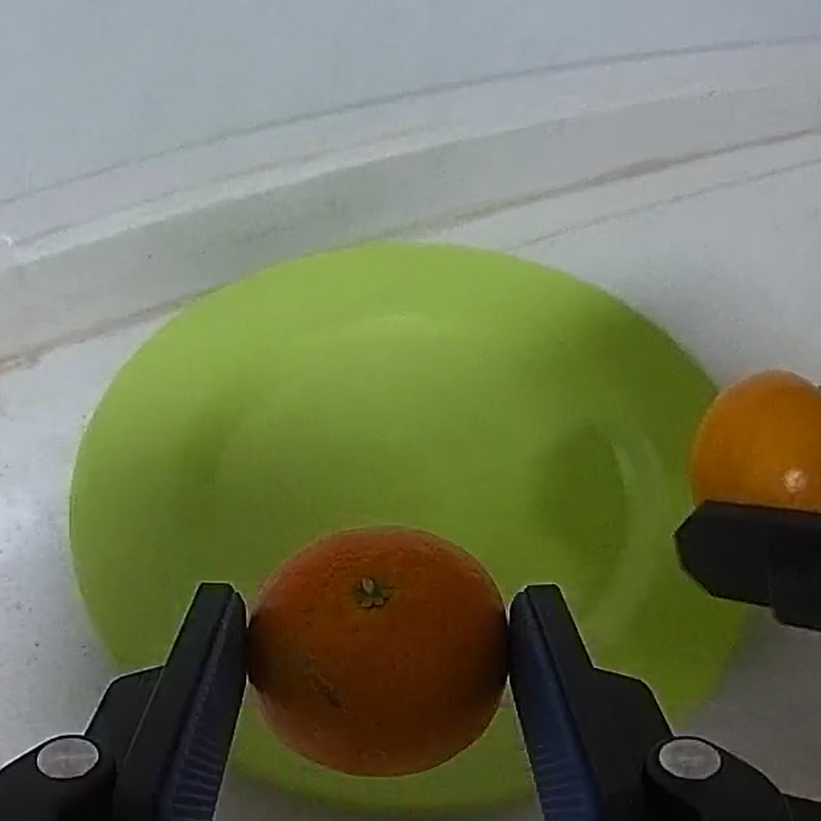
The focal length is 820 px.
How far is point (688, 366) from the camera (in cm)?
28.3
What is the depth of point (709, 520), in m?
0.13
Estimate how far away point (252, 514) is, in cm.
25.6
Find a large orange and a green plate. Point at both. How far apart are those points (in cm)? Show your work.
Large orange: at (374, 644), depth ≈ 10.5 cm
Green plate: at (478, 398), depth ≈ 29.1 cm
Offset across the image ≈ 4.9 cm
Depth offset = 29.1 - 10.5 = 18.6 cm
Straight-line distance = √(offset across the image² + depth offset²) = √(4.9² + 18.6²) = 19.2 cm
